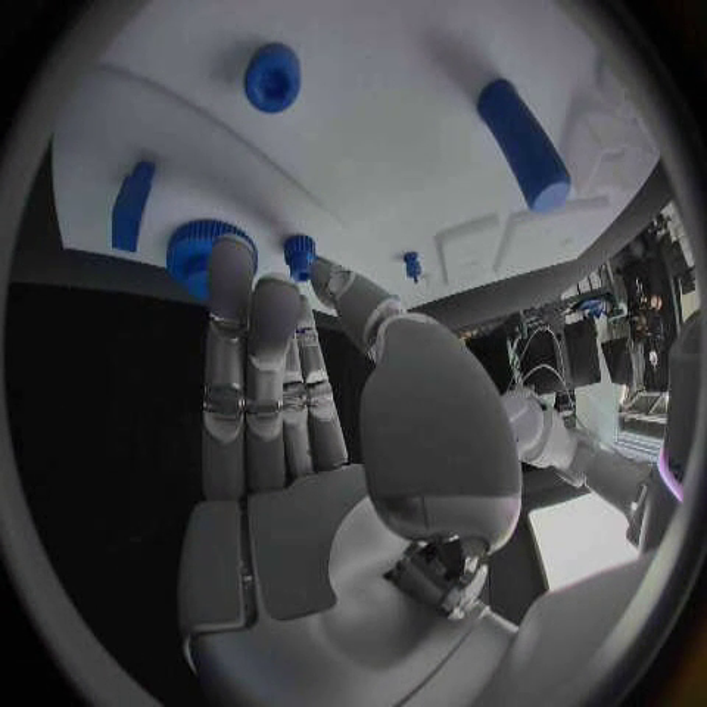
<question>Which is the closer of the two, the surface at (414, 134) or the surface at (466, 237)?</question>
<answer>the surface at (414, 134)</answer>
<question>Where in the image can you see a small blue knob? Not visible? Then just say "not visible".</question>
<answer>(302, 255)</answer>
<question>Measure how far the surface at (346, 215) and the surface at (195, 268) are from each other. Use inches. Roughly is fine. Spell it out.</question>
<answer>four inches</answer>
